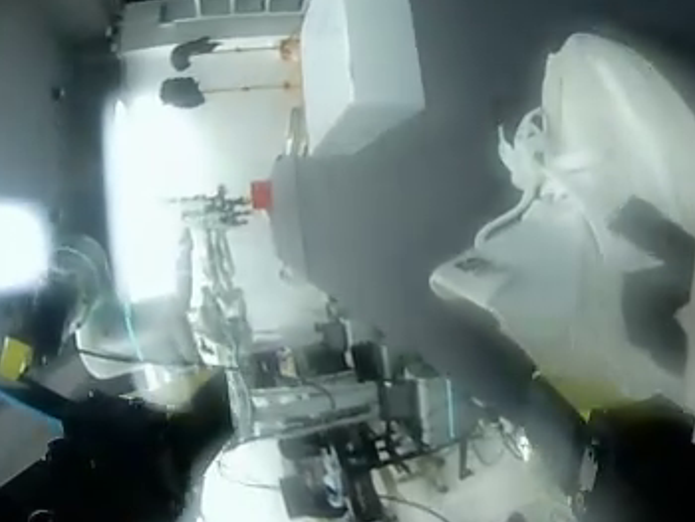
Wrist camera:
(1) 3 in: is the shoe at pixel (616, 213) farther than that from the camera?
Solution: Yes
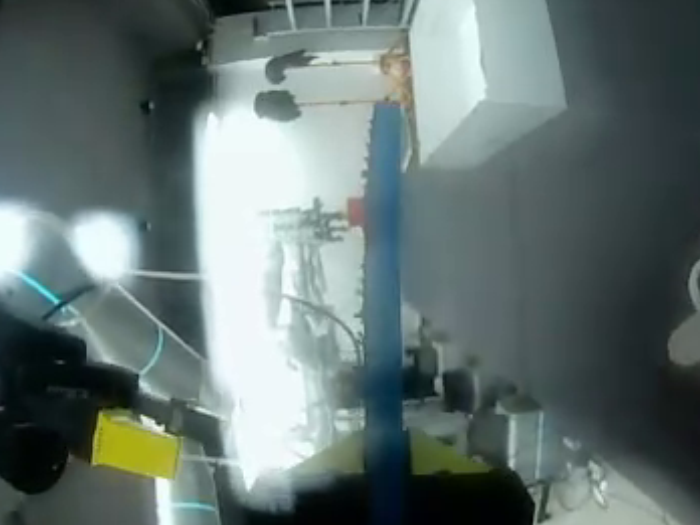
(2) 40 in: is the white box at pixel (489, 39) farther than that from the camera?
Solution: No
